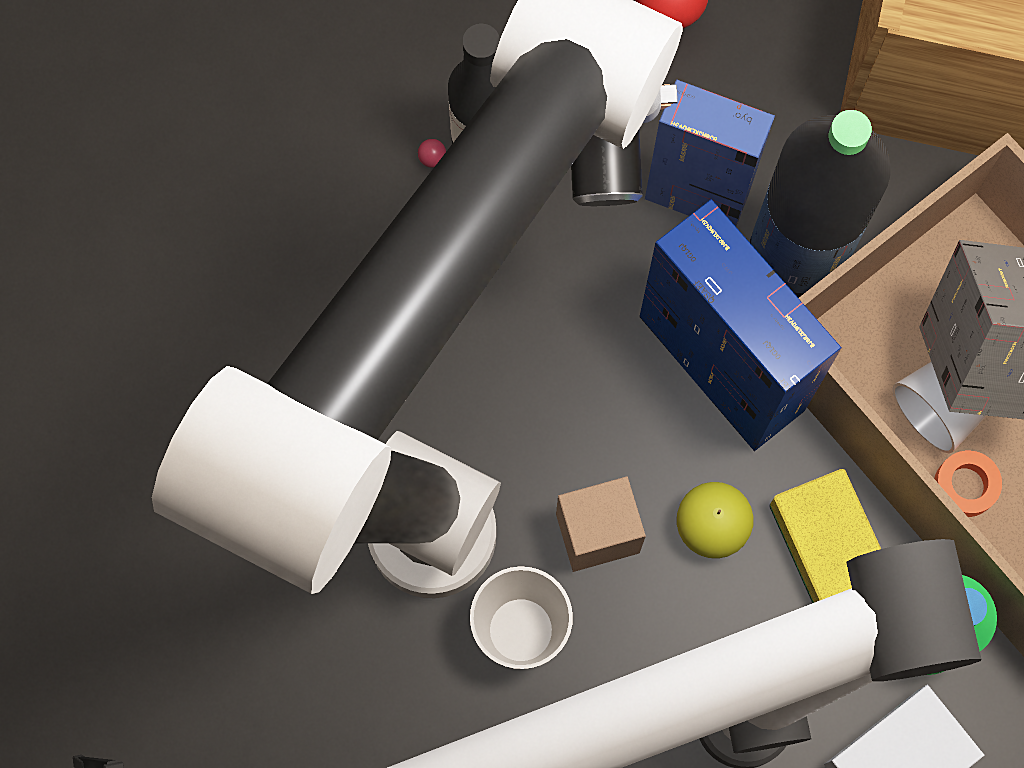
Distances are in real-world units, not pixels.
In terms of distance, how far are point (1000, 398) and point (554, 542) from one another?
15.71 inches

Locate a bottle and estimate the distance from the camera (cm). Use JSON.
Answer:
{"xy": [821, 198], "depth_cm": 153.6}

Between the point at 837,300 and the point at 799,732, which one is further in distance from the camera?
the point at 837,300

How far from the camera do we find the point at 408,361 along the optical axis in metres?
1.044

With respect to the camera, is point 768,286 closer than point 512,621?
Yes

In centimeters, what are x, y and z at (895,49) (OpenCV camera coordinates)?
(32.1, -28.0, 164.6)

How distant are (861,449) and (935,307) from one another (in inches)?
5.46

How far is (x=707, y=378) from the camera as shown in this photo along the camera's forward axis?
1709mm

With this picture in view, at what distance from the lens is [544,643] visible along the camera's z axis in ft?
5.544

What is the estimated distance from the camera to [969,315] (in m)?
1.586

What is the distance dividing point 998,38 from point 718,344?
342mm

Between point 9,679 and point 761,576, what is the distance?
65.3 cm

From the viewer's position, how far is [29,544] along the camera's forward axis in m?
1.716

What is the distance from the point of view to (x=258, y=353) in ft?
5.777

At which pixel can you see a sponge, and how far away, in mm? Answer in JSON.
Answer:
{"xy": [824, 531], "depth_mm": 1682}

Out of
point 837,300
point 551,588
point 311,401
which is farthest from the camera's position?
point 837,300

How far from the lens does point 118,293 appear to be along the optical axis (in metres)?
1.775

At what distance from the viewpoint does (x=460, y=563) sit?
5.198 feet

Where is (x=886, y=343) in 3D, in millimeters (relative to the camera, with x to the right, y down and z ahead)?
(335, -36, 1760)
